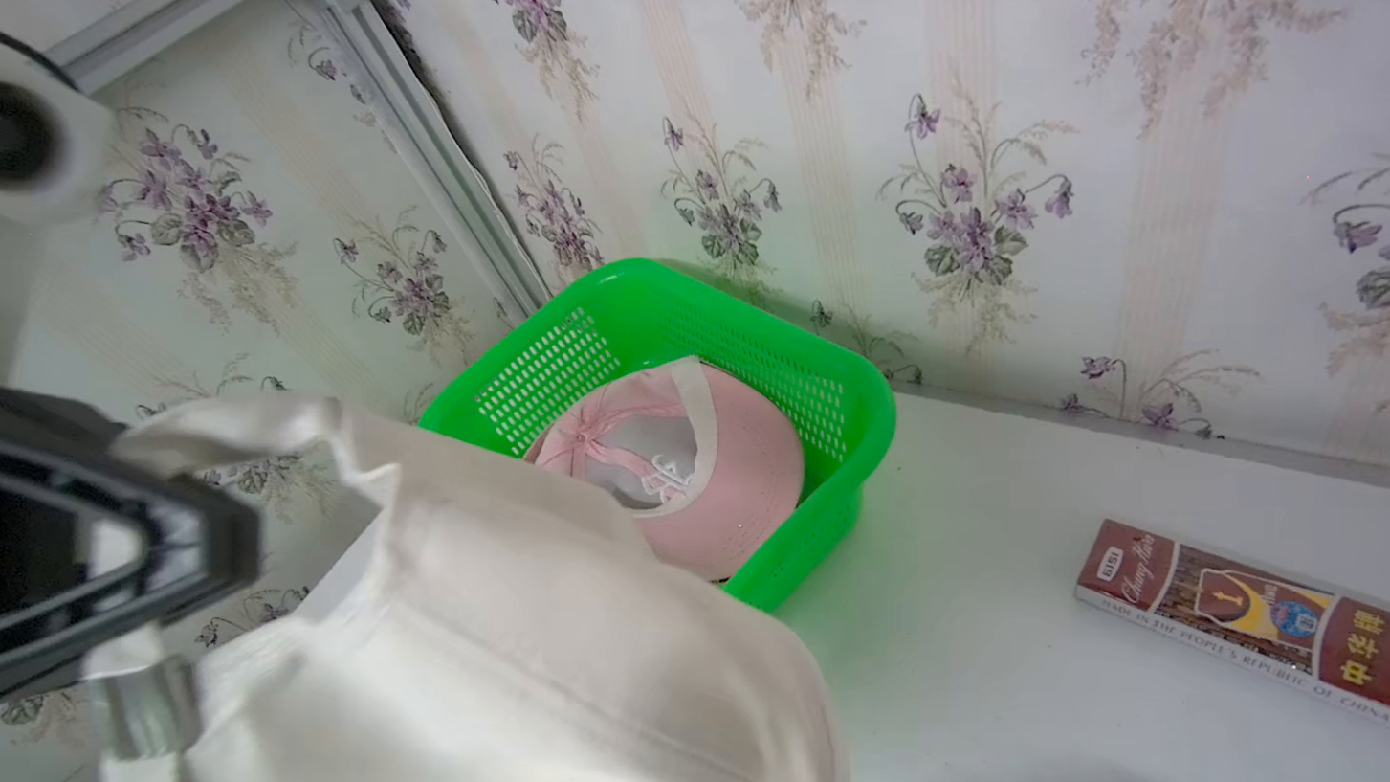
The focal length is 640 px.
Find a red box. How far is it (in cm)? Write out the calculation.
Location: (1350, 632)
Edge pixels: (1324, 699), (1364, 598)
Apparent size = √((1364 - 1324)² + (699 - 598)²) = 109 px
Physical size ≈ 5.4 cm
Depth = focal length × physical size / apparent size = 640 × 5.4 / 109 = 31.7 cm
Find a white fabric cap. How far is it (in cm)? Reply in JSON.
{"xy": [515, 659], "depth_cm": 14.0}
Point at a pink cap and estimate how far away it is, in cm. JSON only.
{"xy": [674, 436], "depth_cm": 55.4}
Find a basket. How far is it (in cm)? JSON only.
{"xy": [636, 317], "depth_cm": 62.7}
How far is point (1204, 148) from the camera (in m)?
0.336
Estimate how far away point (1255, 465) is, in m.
0.395
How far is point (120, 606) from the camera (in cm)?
12.4
